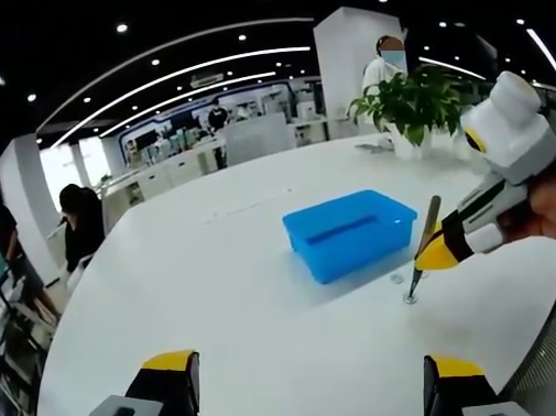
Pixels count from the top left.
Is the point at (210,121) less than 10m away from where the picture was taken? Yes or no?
yes

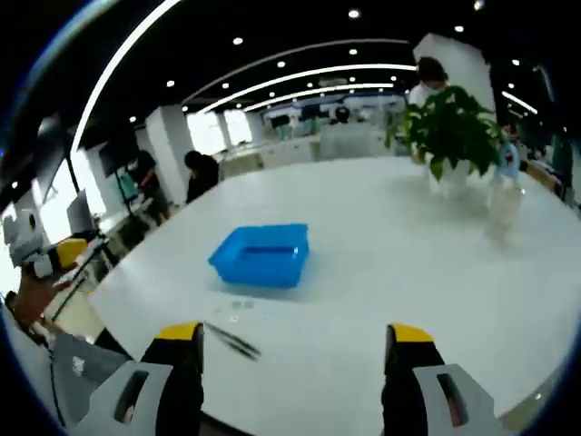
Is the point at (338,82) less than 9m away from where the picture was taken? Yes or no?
yes

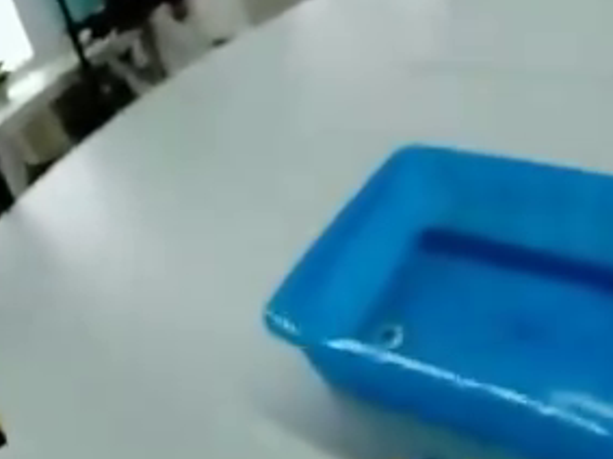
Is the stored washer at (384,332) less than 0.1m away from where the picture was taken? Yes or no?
no

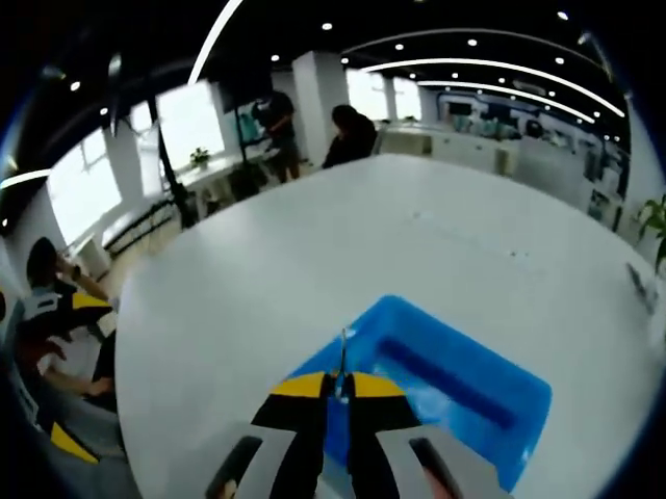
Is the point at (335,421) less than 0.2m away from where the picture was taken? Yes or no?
yes

